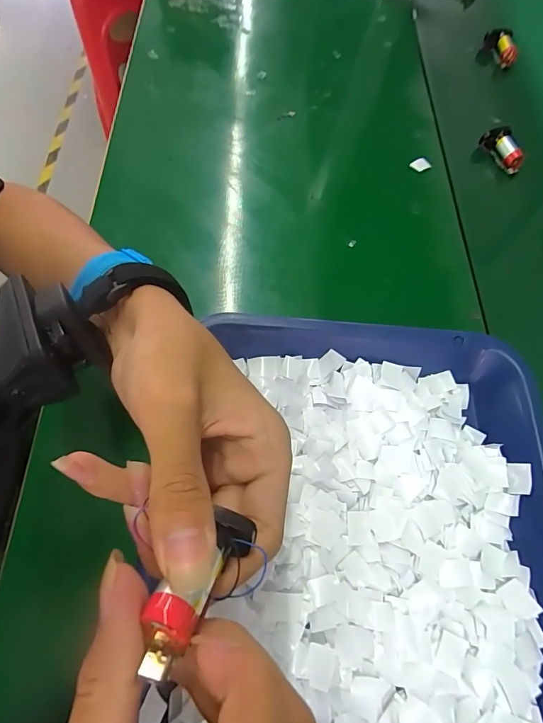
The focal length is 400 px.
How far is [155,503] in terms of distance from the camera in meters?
0.130

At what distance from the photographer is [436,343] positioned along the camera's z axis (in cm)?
29.2

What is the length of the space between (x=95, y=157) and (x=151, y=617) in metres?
2.057

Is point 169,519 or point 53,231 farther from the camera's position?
point 53,231

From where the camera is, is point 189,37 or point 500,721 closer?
point 500,721

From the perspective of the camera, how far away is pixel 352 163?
16.84 inches

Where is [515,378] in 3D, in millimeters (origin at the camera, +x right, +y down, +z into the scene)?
(175, 12, 283)

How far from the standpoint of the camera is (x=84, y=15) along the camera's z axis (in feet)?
3.743

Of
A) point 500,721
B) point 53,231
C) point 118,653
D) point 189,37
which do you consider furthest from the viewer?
point 189,37

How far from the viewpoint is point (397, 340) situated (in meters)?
0.293

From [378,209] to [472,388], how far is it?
0.203 meters

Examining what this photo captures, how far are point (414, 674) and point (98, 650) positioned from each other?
194 mm

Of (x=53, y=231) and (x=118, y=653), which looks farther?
(x=53, y=231)

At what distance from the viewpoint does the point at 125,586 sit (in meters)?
0.115

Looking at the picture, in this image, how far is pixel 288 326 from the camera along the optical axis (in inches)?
11.20

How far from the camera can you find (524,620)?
231mm

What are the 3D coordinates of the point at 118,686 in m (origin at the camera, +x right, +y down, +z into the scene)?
(-0.042, 0.089, 0.109)

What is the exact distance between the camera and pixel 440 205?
38.6cm

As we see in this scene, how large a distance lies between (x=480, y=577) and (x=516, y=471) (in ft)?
0.235

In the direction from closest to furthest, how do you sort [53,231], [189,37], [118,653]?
[118,653] → [53,231] → [189,37]

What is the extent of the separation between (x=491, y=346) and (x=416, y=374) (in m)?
0.055

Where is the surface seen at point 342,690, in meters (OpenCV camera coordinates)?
(0.039, 0.180, 0.216)

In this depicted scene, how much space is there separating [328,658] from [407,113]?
1.677ft
